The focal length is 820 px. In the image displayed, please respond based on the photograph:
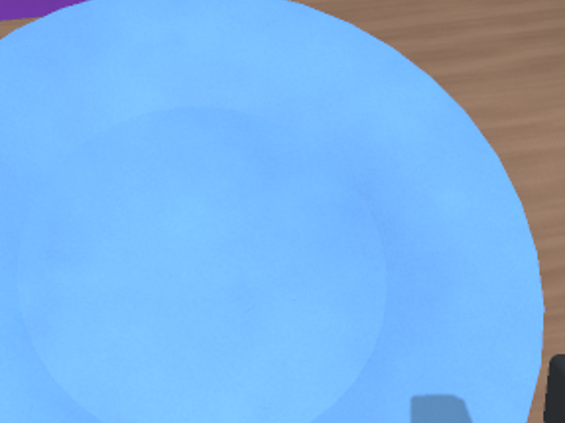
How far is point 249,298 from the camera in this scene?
223 millimetres

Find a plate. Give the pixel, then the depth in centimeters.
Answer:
[205,305], 22.0 centimeters

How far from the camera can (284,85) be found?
250mm

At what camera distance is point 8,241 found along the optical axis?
0.712ft

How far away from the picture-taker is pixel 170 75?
24.6 centimetres

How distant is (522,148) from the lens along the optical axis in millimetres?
264

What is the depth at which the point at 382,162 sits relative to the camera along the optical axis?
0.244m
